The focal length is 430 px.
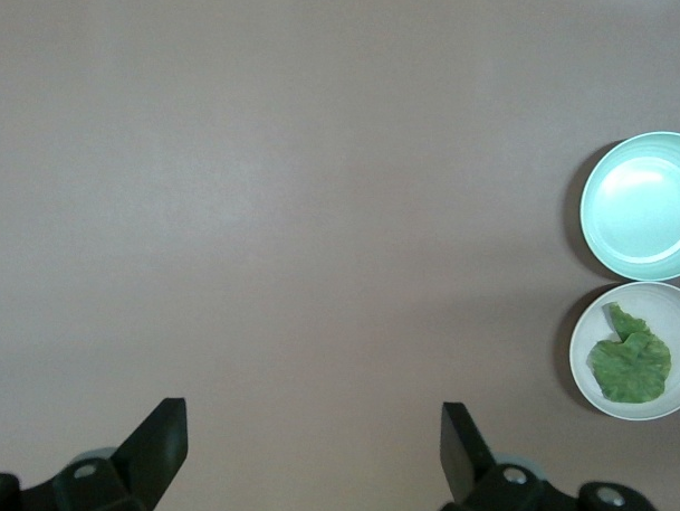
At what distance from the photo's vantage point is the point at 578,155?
1.944ft

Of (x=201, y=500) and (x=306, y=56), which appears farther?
(x=201, y=500)

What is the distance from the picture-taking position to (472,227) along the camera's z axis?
0.606 meters

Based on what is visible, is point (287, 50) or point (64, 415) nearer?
point (287, 50)

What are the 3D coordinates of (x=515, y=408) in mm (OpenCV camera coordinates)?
(257, 224, 628)

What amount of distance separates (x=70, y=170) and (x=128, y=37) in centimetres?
20.2

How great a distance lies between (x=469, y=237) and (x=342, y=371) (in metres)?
0.265

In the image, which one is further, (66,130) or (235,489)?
(235,489)

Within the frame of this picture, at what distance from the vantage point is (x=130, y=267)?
0.625 meters

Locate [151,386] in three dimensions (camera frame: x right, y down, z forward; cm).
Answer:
(-28.1, 19.5, 64.1)

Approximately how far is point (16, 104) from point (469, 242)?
66.5 cm

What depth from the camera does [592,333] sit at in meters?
0.608

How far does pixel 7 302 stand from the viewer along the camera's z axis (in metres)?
0.634

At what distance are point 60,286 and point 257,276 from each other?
0.291m

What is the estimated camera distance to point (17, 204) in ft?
2.034

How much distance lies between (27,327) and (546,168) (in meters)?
0.784

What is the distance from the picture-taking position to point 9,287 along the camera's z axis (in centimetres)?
63.2

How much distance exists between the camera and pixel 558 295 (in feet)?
2.005

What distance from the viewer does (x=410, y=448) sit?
2.093ft

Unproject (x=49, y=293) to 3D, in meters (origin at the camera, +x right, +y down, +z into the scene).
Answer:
(-0.426, 0.056, 0.631)

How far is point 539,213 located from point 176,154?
51.4 cm
